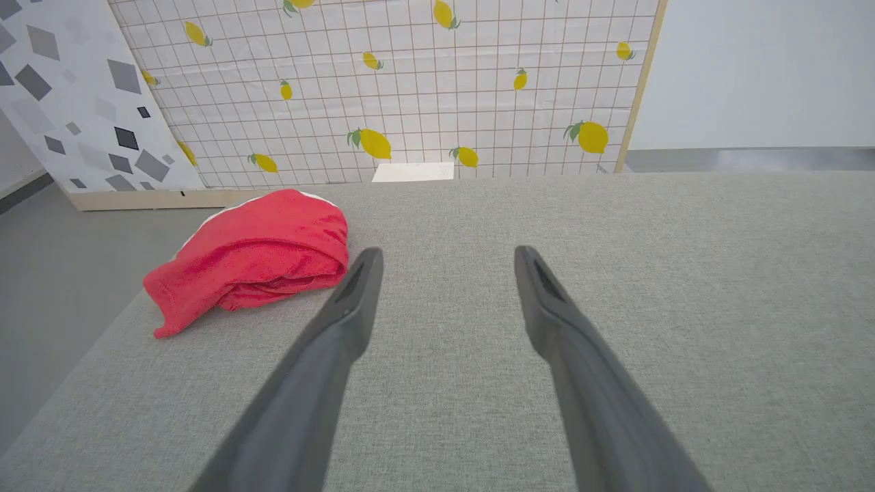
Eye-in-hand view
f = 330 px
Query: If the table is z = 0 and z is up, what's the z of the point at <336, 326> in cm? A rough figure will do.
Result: It's 15 cm up.
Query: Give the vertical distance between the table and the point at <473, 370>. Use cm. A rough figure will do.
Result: It's 0 cm up.
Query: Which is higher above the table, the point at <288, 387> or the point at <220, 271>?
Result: The point at <288, 387> is higher.
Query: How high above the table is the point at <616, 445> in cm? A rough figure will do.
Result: It's 15 cm up.
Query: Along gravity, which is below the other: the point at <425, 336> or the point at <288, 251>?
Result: It's the point at <425, 336>.
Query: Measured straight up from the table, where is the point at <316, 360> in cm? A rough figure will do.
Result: It's 15 cm up.
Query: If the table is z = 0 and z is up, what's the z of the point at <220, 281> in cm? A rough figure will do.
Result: Its height is 4 cm.
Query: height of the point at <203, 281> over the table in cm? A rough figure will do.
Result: It's 3 cm up.
